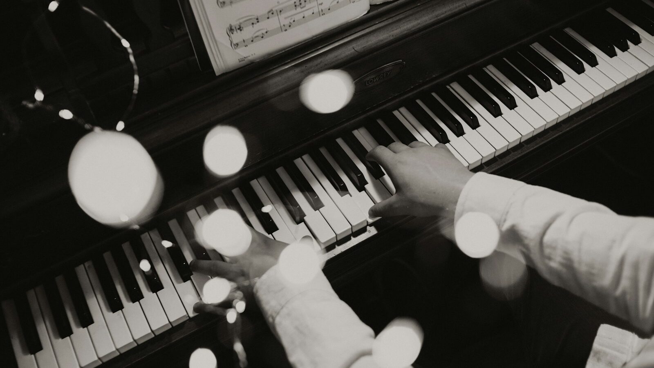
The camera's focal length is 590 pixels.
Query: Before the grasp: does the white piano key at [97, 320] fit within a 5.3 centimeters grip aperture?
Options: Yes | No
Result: Yes
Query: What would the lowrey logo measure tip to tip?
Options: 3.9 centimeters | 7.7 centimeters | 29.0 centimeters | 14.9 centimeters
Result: 7.7 centimeters
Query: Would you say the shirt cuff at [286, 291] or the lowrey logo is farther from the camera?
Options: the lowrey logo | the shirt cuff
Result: the lowrey logo
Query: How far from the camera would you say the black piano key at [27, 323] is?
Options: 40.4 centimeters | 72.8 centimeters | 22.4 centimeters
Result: 72.8 centimeters
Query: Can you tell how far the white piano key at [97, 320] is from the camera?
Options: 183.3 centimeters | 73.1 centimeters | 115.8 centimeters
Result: 73.1 centimeters
